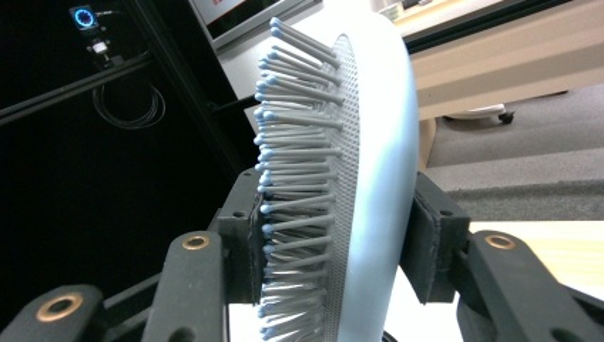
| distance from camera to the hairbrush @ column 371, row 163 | 6.9 cm |
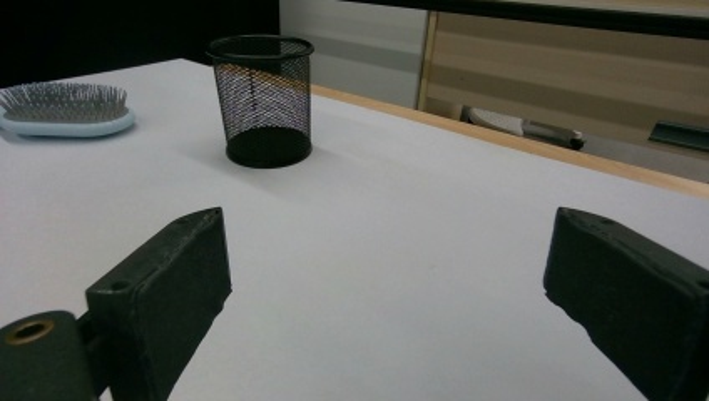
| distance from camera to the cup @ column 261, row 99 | 29.2 cm |
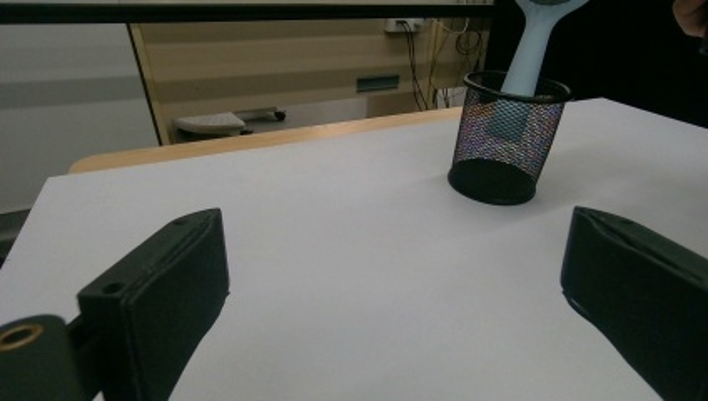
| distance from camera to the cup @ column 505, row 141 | 29.7 cm |
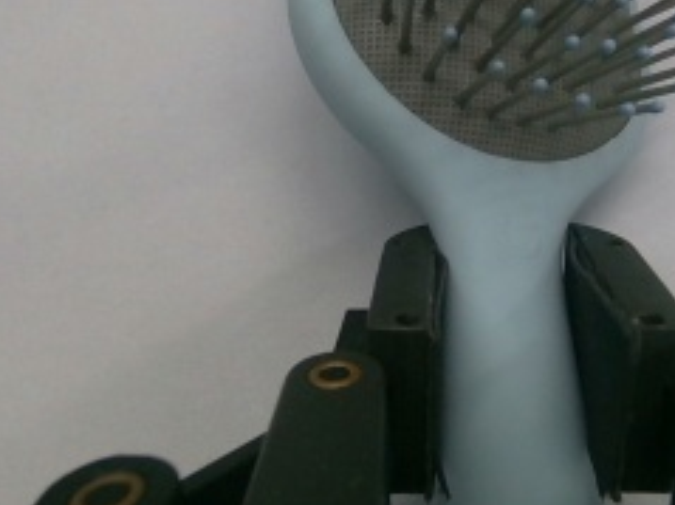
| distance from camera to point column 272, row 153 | 13.3 cm |
